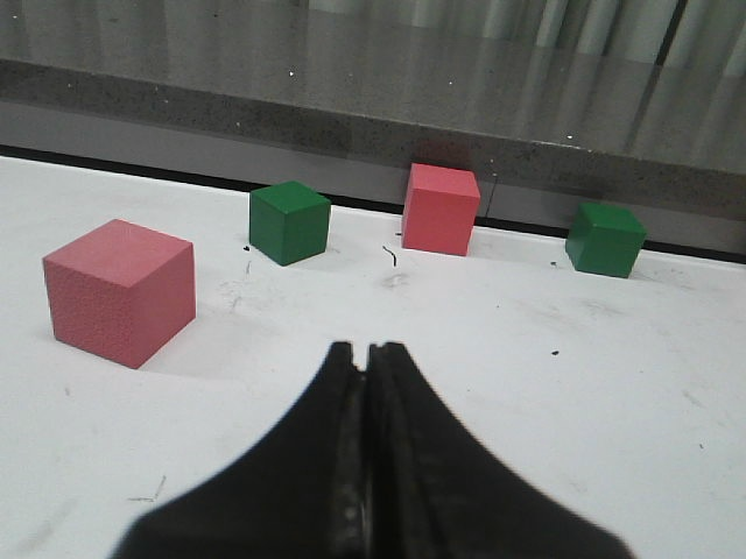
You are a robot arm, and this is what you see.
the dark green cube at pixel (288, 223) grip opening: 6 cm
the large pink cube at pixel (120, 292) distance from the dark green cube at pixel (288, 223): 15 cm
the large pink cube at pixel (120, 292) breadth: 9 cm
